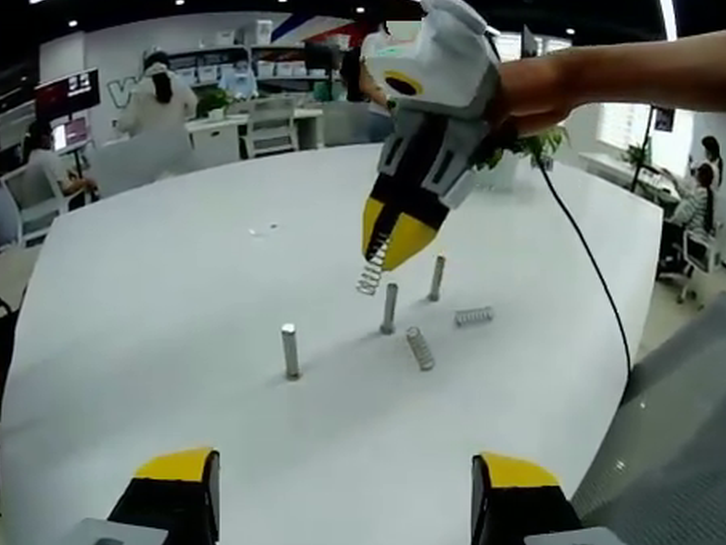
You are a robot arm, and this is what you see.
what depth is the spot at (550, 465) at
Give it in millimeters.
approximately 222 millimeters

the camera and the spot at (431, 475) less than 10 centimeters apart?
no

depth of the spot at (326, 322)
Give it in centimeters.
approximately 37.6 centimeters

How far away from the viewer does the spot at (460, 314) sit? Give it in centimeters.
approximately 38.6 centimeters

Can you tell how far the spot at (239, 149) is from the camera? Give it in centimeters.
approximately 281.6 centimeters

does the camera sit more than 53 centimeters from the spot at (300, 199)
yes

